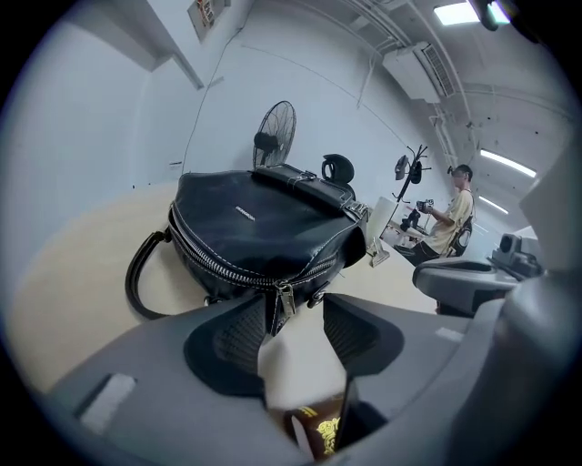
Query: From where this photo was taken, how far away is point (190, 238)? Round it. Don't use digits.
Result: Eleven centimetres.
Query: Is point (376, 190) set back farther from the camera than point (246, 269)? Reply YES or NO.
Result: YES.
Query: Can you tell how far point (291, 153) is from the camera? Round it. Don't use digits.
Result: One hundred thirty-eight centimetres.
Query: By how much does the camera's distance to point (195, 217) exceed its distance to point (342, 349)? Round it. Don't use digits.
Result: Six centimetres.
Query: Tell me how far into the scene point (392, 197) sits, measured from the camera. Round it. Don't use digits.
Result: Two hundred twenty-nine centimetres.
